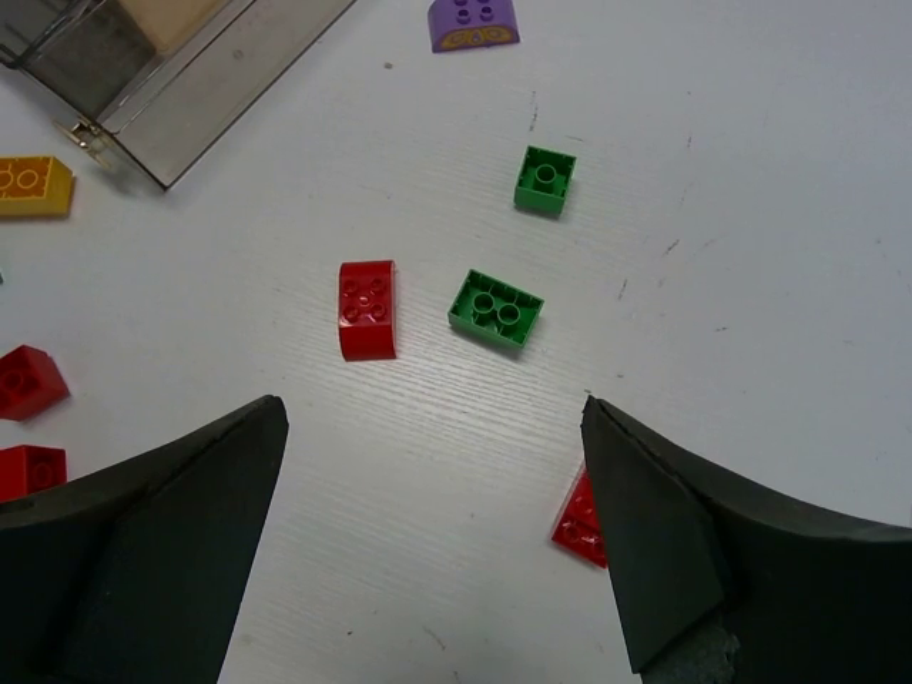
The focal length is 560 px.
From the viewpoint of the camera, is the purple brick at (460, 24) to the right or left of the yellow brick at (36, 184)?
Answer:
right
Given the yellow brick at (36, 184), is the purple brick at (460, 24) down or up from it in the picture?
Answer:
up
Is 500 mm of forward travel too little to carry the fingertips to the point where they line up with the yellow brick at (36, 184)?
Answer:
No
